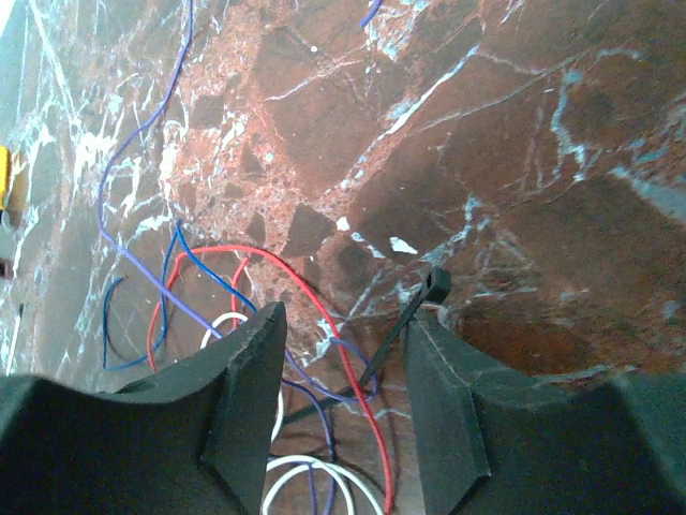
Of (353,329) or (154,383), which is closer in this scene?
(154,383)

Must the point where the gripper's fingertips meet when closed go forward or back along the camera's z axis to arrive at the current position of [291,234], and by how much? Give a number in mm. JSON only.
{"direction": "forward", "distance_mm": 43}

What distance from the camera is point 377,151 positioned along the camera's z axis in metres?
0.17

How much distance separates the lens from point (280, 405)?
0.19 meters

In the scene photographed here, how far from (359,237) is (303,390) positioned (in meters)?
0.07

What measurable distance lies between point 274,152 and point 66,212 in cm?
25.5

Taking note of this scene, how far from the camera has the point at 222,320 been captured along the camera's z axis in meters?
0.22

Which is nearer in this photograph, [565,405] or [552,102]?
[565,405]

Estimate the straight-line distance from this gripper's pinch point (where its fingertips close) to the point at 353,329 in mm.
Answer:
24

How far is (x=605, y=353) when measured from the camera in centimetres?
11.6

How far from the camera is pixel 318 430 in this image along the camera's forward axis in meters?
0.18

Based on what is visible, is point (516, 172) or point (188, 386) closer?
point (188, 386)

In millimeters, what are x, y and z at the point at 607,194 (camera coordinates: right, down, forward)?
(74, -19, 118)

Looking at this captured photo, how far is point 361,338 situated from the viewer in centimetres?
16.6

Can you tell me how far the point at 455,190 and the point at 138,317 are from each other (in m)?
0.22

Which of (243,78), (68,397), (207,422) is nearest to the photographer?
(68,397)

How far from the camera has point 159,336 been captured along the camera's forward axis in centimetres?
25.6

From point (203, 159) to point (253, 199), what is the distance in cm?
5.2

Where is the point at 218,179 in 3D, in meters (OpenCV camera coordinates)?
(-0.069, -0.044, 0.228)

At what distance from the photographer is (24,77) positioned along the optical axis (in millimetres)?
444

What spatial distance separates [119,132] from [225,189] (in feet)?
0.46

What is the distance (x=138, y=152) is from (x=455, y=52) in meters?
0.23

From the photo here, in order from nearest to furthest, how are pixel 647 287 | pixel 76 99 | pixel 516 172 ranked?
1. pixel 647 287
2. pixel 516 172
3. pixel 76 99

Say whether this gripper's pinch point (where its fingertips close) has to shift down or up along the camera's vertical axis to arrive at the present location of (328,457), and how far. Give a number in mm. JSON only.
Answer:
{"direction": "down", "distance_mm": 63}

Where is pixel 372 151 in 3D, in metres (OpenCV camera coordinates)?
(0.011, -0.043, 0.167)

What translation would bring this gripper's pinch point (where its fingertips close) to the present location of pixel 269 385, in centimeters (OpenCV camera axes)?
(-1.6, 1.8, -2.9)

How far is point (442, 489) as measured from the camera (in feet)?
0.29
